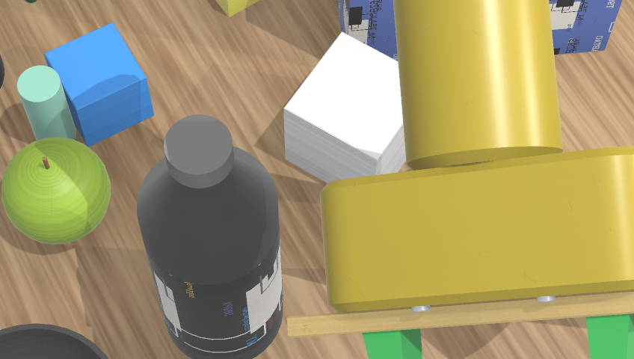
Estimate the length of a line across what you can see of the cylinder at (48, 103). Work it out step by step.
Physical span: about 2.4 cm
Opposite edges: (25, 111), (65, 99)
Span in the image = sqrt((65 - 25)^2 + (111 - 99)^2) = 42 px
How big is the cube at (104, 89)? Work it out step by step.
Physical span: about 6.1 cm
Opposite edges: (81, 37), (123, 129)
Span in the image = sqrt((123 - 81)^2 + (129 - 37)^2) = 101 px
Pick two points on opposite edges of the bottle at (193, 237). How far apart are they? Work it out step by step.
Physical span: about 6.5 cm
Opposite edges: (142, 240), (278, 234)
Span in the image = sqrt((278 - 142)^2 + (240 - 234)^2) = 136 px
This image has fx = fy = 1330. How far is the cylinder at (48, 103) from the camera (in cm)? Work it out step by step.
Distance = focal length * physical span / span in the image = 1330 * 2.4 / 42 = 76.0 cm
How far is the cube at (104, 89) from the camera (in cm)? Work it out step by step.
Distance = focal length * physical span / span in the image = 1330 * 6.1 / 101 = 80.3 cm
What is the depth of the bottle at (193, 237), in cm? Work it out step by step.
Distance = focal length * physical span / span in the image = 1330 * 6.5 / 136 = 63.6 cm
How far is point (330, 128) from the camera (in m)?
0.734
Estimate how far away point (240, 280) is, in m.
0.636
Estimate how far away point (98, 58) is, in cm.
77.3
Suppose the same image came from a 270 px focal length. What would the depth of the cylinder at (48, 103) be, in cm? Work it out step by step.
Distance = focal length * physical span / span in the image = 270 * 2.4 / 42 = 15.4 cm
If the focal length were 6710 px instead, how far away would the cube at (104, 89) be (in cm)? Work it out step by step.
Distance = focal length * physical span / span in the image = 6710 * 6.1 / 101 = 405.3 cm
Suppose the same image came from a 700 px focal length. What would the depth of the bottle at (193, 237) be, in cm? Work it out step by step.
Distance = focal length * physical span / span in the image = 700 * 6.5 / 136 = 33.5 cm
